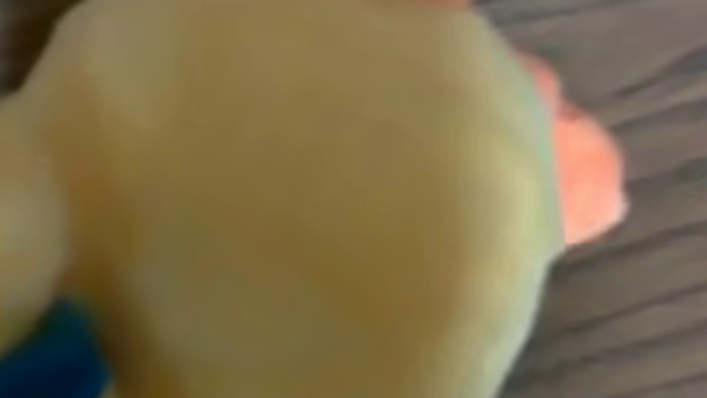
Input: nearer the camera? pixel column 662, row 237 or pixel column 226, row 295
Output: That's pixel column 226, row 295.
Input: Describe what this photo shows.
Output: A blurry, pale yellowish-tan object with a rounded outline fills most of the view. Something pinkish-orange sticks out from behind its right side, and there is a patch of dark blue at the lower left. Behind them is a grey-brown surface with a wood-grain look.
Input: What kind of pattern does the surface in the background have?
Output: It has a wood-grain look, with dark streaks running across grey-brown.
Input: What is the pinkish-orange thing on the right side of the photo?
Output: I can't say for sure, but it is a rounded, pinkish-orange shape partly hidden behind the big object in front.
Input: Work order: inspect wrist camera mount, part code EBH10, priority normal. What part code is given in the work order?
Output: The part code is EBH10.
